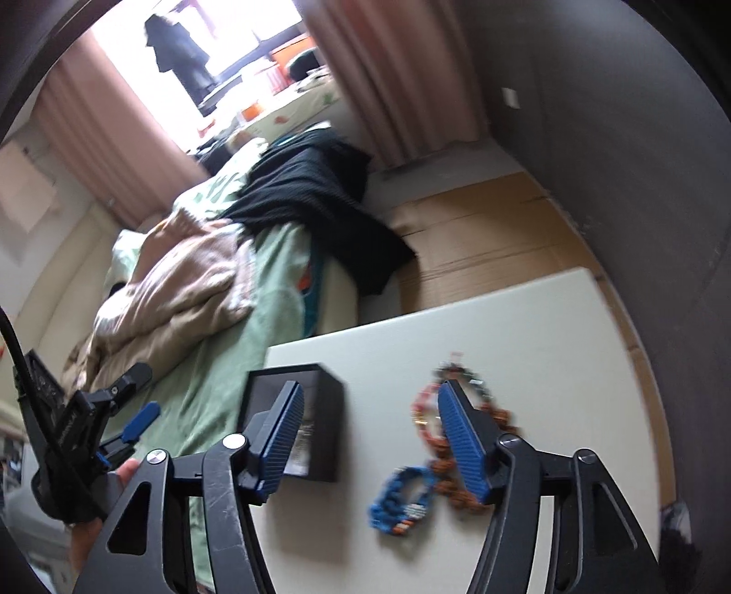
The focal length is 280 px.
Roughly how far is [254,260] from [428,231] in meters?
0.73

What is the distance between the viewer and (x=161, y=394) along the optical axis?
0.47 meters

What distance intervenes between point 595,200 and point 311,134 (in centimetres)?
107.5

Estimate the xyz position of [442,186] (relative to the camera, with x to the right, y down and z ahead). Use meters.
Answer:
(0.347, -0.611, 1.212)

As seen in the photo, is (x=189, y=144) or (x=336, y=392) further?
(x=189, y=144)

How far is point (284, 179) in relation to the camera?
73.5 cm

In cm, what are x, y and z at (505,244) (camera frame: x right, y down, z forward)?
(47.3, -24.4, 87.9)

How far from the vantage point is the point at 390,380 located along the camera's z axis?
29.5 cm

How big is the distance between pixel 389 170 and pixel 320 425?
1.58m

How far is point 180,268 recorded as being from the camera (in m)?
0.48

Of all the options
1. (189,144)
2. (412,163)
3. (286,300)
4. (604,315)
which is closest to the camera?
(604,315)

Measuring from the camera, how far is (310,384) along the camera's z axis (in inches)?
10.80

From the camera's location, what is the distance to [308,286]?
25.49 inches

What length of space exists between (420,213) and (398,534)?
1174mm

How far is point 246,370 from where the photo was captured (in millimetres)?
399

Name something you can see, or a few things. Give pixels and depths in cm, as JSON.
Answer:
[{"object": "box", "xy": [315, 425], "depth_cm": 24.4}]

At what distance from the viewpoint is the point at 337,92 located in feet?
3.41

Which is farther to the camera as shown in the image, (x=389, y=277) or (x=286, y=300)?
(x=389, y=277)
